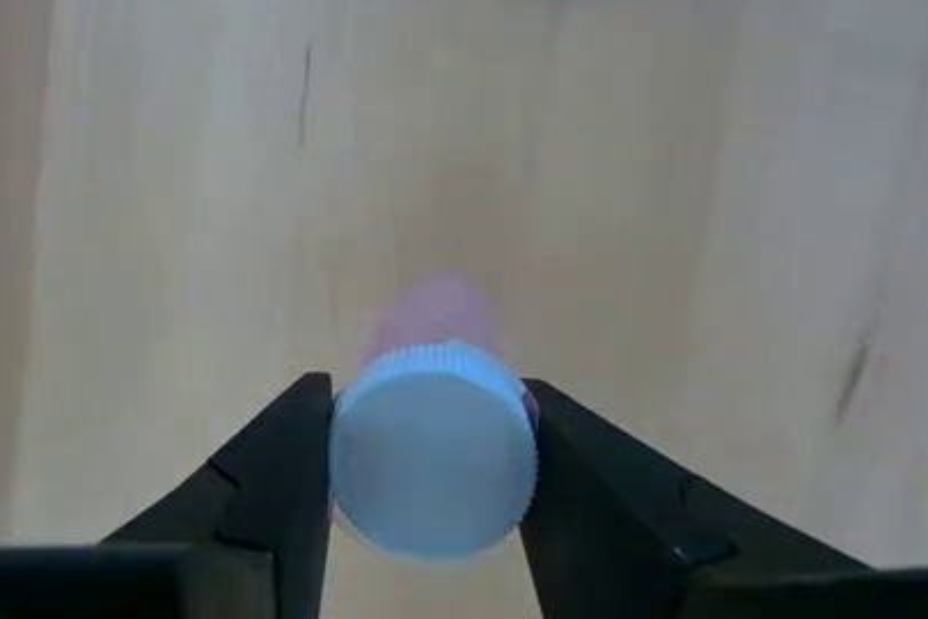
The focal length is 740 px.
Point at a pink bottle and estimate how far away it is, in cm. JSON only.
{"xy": [431, 457], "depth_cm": 8.9}
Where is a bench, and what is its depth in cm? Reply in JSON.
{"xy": [131, 166], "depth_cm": 21.2}
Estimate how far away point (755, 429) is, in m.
0.210
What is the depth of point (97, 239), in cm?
21.6
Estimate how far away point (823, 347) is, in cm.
20.5
